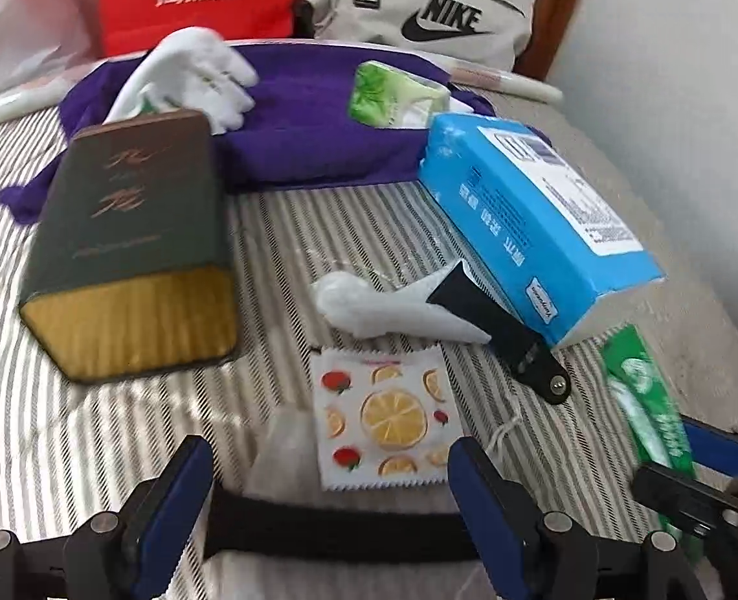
Question: Estimate the extra distance from the camera to point (x=472, y=252) compared with point (x=318, y=374). Use cm. Format: JSON
Answer: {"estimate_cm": 8.6}

Question: What's the depth to point (x=386, y=103) in cm? Format: JSON
Answer: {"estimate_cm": 28.9}

Question: How far away from the viewer does point (x=419, y=1) sit in cm? Format: JSON
Answer: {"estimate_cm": 39.4}

Question: Tell me how far into the scene point (x=41, y=503) sits, measured from the camera. Use cm. Format: JSON
Answer: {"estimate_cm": 10.1}

Question: Find the distance between point (x=123, y=337) and the camera. Use cm. Format: JSON
Answer: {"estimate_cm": 12.4}

